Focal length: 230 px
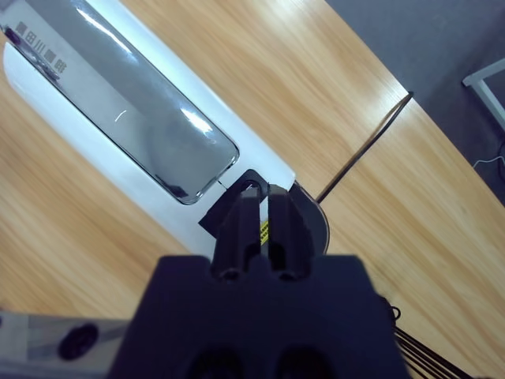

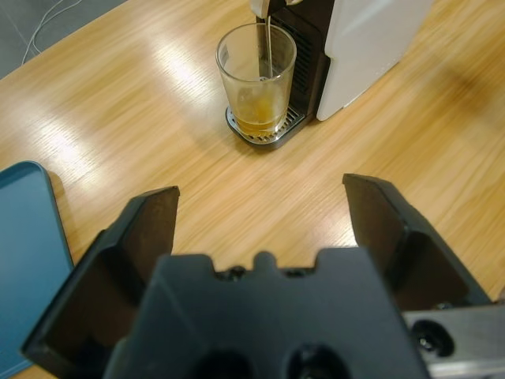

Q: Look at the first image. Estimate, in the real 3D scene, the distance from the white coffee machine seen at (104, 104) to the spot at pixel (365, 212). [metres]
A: My estimate is 0.387 metres.
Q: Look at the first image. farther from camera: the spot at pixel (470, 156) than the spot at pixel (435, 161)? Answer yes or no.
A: Yes
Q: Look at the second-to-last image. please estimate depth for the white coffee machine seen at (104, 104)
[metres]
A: Maybe 0.138 metres.
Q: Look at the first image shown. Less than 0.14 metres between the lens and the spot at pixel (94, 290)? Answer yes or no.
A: No
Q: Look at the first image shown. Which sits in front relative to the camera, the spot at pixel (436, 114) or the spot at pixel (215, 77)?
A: The spot at pixel (215, 77) is nearer the lens.
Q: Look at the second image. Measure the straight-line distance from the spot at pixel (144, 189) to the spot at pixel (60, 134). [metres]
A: Looks like 0.158 metres.
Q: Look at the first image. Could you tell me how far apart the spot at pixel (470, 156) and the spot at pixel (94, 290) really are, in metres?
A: Roughly 1.811 metres.
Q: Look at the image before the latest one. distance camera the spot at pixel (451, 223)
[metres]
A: Close to 0.425 metres.
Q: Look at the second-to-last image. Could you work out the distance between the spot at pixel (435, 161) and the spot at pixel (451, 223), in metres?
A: Around 0.117 metres.
